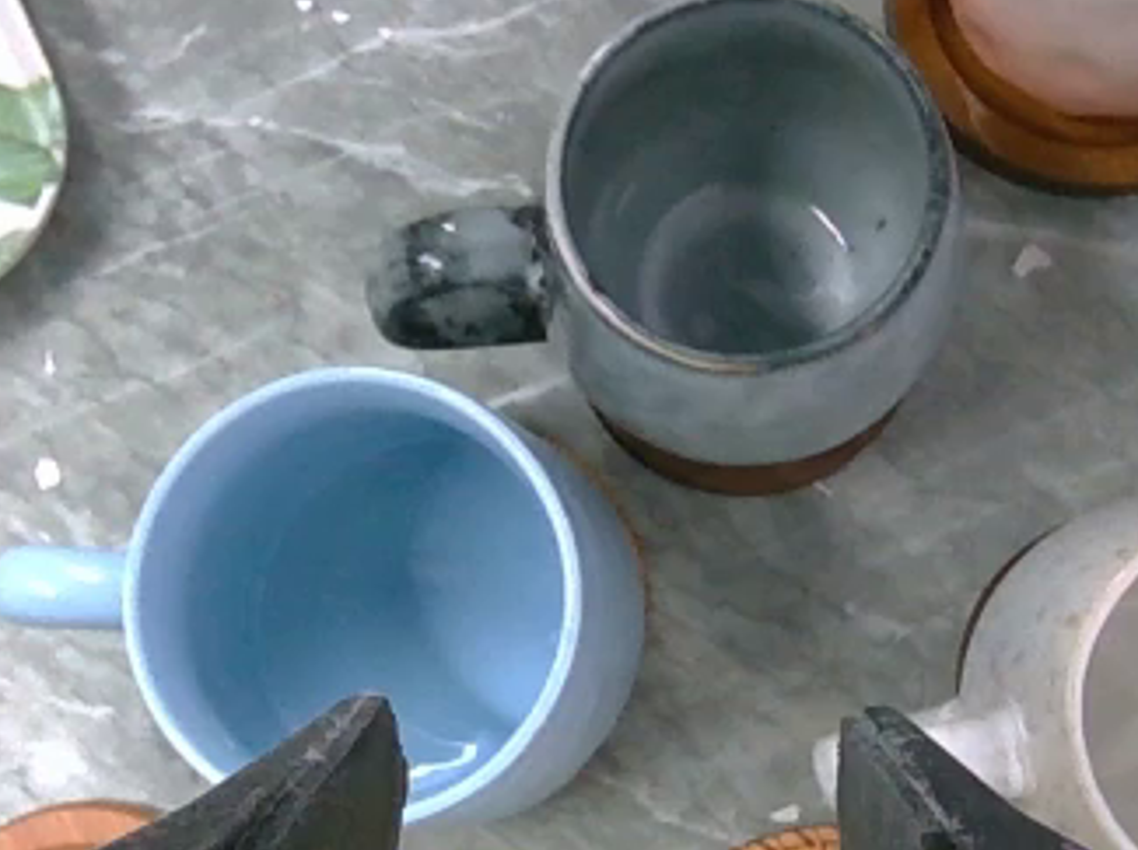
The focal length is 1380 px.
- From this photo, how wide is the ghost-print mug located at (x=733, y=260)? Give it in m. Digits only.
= 0.088
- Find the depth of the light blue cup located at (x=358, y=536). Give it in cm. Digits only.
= 34.9
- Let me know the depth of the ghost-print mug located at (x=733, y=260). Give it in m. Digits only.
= 0.352
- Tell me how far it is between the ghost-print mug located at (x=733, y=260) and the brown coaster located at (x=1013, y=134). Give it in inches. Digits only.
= 3.1
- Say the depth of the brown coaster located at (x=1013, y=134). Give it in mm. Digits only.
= 352
